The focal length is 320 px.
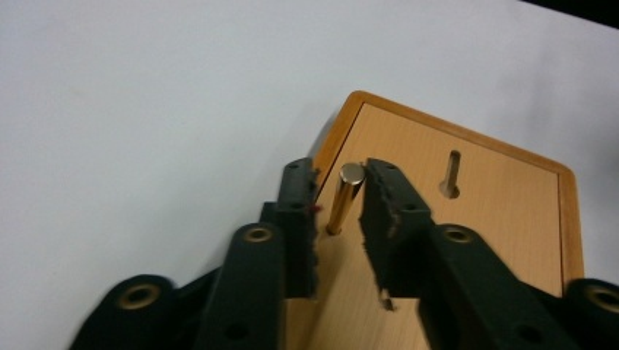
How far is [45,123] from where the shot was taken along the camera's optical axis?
17.0cm

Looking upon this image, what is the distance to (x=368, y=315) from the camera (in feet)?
0.355

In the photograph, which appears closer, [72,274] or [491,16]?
[72,274]

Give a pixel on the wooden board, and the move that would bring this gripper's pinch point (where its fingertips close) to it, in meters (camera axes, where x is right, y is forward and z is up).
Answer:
[497, 212], offset (0.072, 0.025, -0.010)

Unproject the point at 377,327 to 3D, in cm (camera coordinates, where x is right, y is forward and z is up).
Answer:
(2.3, 10.6, -5.2)

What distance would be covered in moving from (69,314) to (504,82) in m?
0.282

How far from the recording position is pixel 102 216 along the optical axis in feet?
0.470

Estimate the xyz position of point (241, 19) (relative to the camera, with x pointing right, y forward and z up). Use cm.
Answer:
(-5.1, 24.0, 11.8)

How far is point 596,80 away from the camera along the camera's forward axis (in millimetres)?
236

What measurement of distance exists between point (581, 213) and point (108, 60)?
0.293 m

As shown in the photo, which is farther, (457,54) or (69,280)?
(457,54)

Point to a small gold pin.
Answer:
(345, 199)

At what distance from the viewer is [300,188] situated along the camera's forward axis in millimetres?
82

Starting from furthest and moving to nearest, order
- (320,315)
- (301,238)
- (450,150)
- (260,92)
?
1. (260,92)
2. (450,150)
3. (320,315)
4. (301,238)

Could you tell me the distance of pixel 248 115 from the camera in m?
0.185

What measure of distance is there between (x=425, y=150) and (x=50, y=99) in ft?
0.684

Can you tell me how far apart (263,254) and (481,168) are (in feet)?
0.416

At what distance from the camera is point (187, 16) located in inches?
9.32

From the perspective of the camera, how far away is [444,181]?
0.470 ft
